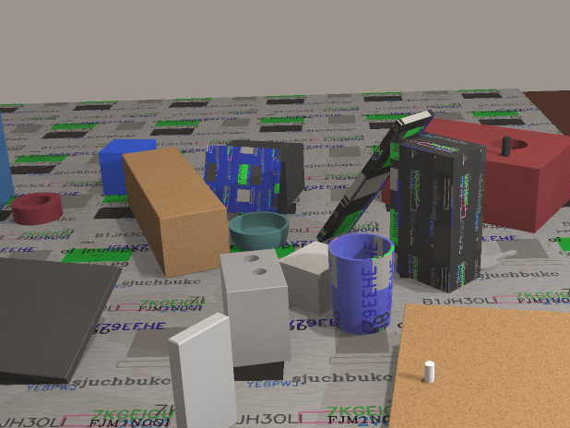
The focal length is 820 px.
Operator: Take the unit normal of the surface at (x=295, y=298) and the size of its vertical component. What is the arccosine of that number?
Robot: Approximately 90°
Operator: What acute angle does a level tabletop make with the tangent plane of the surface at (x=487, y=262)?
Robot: Approximately 2°
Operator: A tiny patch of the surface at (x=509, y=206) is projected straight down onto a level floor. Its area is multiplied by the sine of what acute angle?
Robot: Approximately 0°
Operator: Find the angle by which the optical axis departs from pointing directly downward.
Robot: Approximately 68°
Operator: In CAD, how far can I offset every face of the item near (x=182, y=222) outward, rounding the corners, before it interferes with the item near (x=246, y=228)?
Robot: Approximately 1.4cm
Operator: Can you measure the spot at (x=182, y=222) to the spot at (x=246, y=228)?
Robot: Approximately 11.8cm
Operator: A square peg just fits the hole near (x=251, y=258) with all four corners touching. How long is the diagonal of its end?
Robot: Approximately 1.2cm
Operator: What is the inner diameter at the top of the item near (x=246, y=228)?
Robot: Approximately 5.6cm
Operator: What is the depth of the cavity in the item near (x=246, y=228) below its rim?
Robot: Approximately 1.5cm
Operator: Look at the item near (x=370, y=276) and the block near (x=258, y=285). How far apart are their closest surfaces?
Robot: Approximately 4.0cm
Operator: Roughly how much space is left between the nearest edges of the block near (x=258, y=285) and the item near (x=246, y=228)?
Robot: Approximately 13.2cm
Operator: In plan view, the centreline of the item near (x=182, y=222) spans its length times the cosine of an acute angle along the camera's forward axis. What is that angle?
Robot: Approximately 19°
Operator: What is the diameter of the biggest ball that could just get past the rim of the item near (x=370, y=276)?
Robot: Approximately 4.8cm
